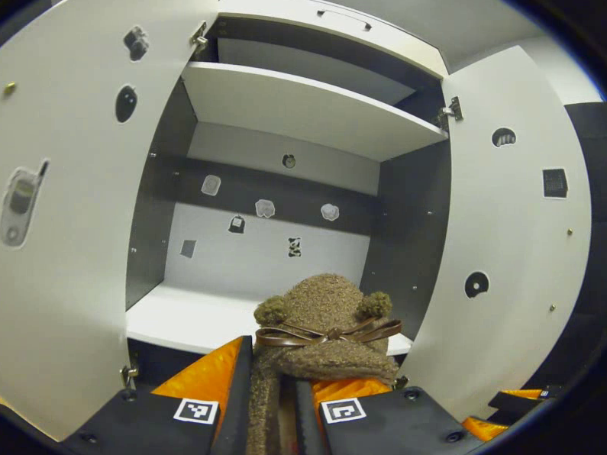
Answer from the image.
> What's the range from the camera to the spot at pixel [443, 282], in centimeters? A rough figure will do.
37
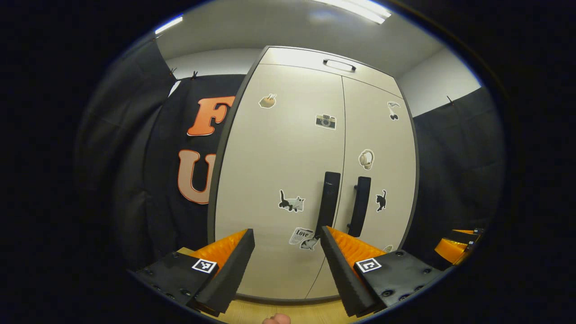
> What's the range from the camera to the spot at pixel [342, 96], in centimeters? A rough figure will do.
33
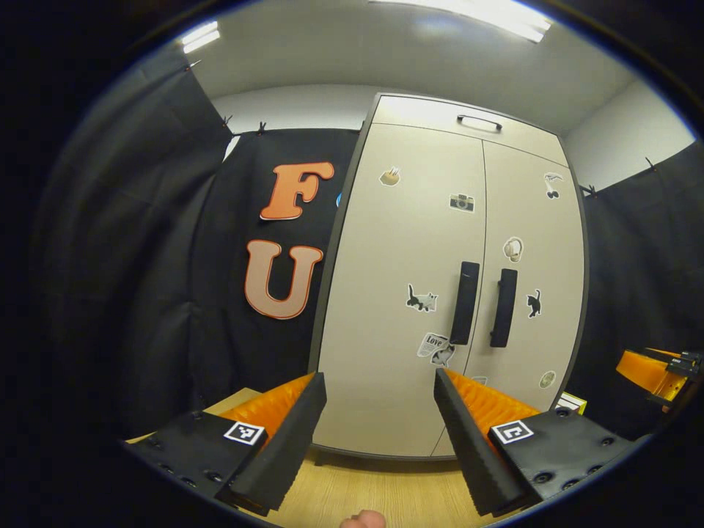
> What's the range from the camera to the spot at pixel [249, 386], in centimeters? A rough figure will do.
91
